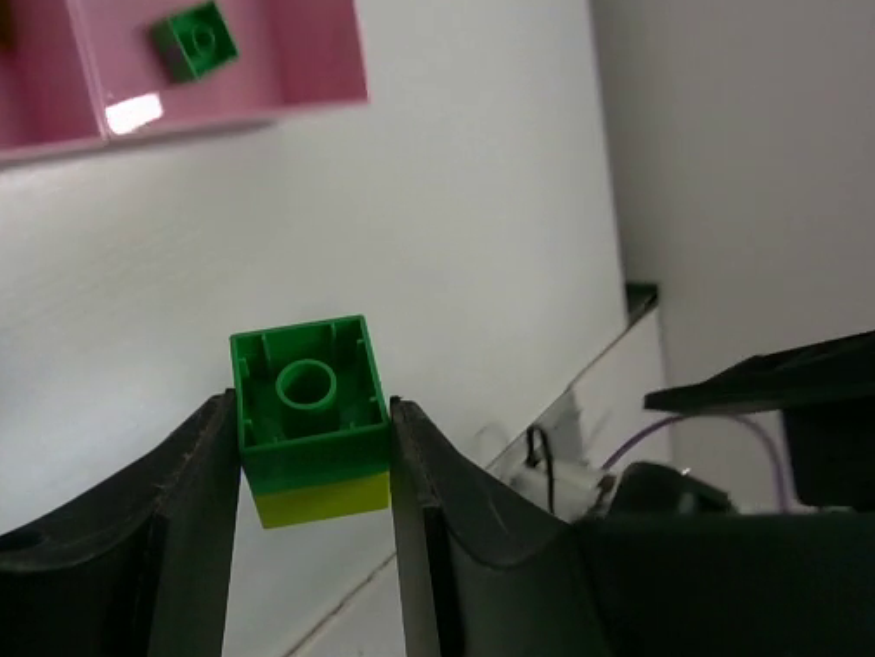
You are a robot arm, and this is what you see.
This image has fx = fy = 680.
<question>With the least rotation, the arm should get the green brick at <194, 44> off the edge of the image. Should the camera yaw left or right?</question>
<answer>right</answer>
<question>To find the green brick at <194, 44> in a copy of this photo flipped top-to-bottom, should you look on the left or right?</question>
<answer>left</answer>
